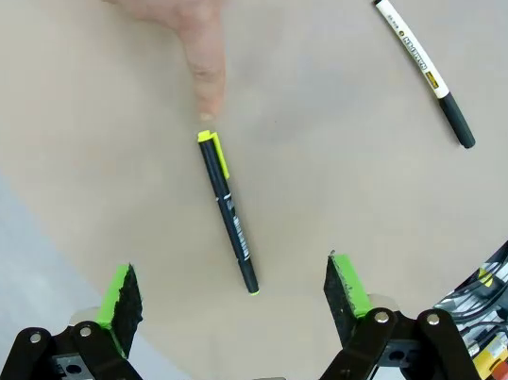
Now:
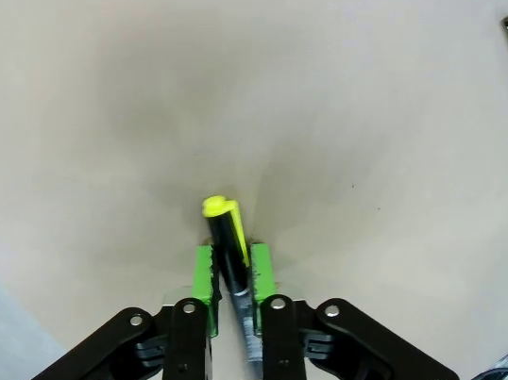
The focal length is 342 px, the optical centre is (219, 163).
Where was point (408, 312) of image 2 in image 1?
[344, 222]
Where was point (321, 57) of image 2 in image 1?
[243, 45]
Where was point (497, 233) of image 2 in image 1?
[404, 154]
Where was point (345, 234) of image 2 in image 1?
[277, 156]
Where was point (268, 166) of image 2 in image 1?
[219, 114]
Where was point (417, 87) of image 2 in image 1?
[309, 55]
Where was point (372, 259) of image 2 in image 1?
[302, 175]
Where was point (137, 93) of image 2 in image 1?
[137, 78]
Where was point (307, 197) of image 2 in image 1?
[247, 132]
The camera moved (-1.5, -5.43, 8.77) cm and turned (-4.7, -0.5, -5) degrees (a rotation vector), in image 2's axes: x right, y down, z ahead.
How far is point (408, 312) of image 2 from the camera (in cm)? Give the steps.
In image 1: (344, 222)
Lens distortion: too large to triangulate
Depth ≈ 16.7 cm
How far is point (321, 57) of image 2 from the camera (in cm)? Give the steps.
In image 1: (243, 45)
Lens distortion: too large to triangulate
Depth ≈ 12.9 cm
